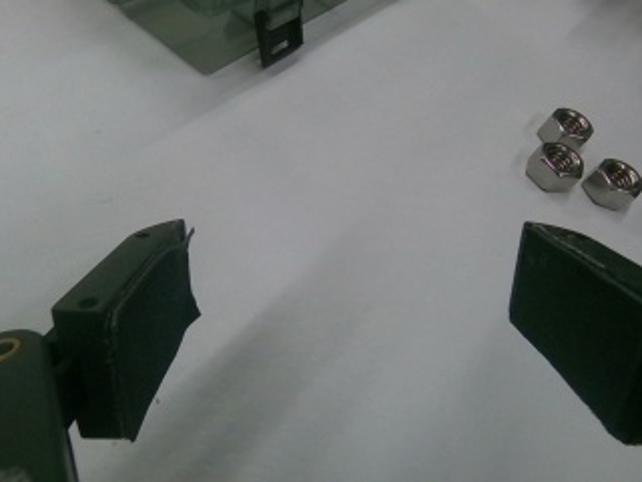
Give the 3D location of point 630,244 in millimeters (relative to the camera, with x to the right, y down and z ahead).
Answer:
(141, 1, 201)

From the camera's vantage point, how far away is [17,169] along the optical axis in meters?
0.155

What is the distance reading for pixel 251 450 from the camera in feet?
0.411

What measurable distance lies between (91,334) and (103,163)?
0.396ft

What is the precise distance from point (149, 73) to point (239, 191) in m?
0.076

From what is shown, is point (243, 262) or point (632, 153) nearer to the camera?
point (243, 262)

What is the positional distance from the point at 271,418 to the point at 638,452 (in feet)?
0.414

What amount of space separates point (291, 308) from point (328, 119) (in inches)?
3.75

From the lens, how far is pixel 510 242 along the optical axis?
186 millimetres

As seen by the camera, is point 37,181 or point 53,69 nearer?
point 37,181

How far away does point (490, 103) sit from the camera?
0.233 m

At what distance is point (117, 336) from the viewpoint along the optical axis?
0.212 feet

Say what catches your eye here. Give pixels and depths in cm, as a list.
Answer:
- box [277,31]: 19.5 cm

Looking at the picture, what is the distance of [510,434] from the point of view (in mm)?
144

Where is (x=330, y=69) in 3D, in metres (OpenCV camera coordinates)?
(0.004, -0.087, 0.221)

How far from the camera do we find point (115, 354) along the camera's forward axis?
0.211 ft

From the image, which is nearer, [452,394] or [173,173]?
[452,394]

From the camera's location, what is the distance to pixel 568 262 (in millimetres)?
83
